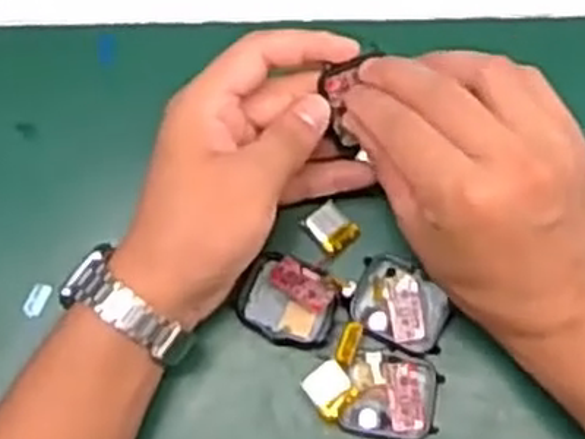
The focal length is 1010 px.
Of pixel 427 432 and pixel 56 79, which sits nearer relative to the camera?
pixel 427 432

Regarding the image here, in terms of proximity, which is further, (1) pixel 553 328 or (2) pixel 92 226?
(2) pixel 92 226

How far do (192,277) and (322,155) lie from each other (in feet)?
0.308

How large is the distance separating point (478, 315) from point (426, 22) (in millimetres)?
160

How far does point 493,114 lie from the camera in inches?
15.58

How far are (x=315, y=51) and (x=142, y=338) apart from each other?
0.465 ft

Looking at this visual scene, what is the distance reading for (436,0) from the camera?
507 mm

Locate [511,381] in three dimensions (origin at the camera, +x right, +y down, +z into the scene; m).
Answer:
(0.099, 0.073, 0.458)

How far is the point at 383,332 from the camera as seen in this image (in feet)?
1.492

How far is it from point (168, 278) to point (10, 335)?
10.9 cm

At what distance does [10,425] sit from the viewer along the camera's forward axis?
405mm

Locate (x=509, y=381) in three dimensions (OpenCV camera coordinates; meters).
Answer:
(0.098, 0.073, 0.458)

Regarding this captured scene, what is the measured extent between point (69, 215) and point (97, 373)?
0.112m

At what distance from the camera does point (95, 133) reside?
496 mm

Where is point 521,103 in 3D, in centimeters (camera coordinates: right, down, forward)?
(9.0, -4.6, 39.9)

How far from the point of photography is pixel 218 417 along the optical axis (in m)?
0.459

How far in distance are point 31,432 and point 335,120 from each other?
185 millimetres

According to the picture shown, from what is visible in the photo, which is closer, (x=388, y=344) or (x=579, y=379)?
(x=579, y=379)

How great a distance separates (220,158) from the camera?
1.355 feet

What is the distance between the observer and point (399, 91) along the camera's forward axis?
41.0 cm

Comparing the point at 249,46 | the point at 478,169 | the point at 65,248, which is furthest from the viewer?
the point at 65,248

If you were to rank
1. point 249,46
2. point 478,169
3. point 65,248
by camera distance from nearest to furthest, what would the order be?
point 478,169
point 249,46
point 65,248

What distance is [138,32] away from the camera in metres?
0.497
